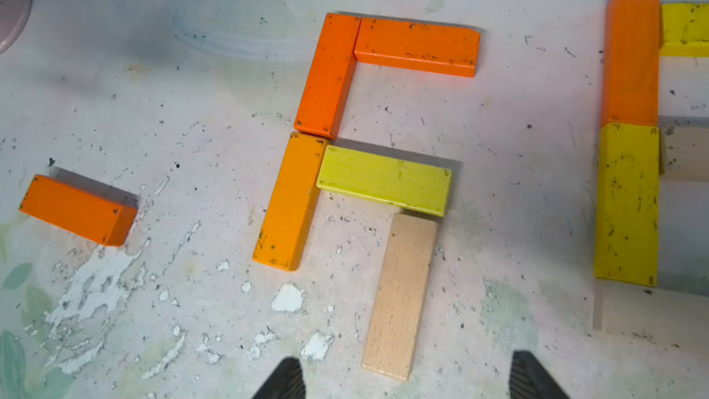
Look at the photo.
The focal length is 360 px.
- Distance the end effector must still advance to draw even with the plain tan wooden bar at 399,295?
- around 10.4 centimeters
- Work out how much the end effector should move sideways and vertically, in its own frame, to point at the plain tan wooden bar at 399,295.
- 0.1 centimeters left, then 8.1 centimeters down
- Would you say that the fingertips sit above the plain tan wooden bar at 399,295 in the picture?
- no
